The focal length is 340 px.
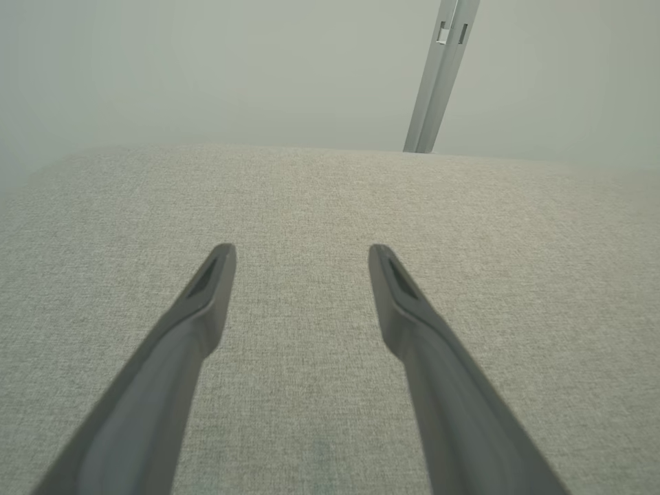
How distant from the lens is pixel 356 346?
201 millimetres

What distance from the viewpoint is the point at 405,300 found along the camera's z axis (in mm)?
83

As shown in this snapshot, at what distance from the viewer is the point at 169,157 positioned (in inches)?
14.75

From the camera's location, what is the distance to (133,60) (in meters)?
0.578

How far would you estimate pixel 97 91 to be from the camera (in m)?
0.600

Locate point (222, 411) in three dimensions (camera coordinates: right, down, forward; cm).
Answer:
(-5.3, 8.2, 16.4)

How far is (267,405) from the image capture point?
0.170 m

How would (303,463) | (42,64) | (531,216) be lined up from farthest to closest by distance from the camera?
(42,64)
(531,216)
(303,463)

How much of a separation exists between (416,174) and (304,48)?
40.0 cm

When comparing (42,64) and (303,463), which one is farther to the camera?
(42,64)

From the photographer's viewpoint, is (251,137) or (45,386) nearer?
(45,386)

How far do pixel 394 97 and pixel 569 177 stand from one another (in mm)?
382

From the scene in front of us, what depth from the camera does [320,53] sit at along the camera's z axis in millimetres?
628

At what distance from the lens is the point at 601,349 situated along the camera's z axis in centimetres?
22.3

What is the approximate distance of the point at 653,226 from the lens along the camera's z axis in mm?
352

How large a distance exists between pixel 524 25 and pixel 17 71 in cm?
98.8

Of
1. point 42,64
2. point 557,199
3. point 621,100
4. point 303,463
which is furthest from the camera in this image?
point 621,100

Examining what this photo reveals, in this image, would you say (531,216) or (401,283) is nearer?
(401,283)

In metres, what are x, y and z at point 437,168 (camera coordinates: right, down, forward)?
(0.129, -0.096, 0.414)

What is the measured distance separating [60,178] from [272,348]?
1.040ft

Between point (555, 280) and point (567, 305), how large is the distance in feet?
0.083

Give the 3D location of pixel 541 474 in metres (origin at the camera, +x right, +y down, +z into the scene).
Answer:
(0.033, 0.035, 0.055)

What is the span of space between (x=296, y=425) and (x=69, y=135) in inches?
31.14
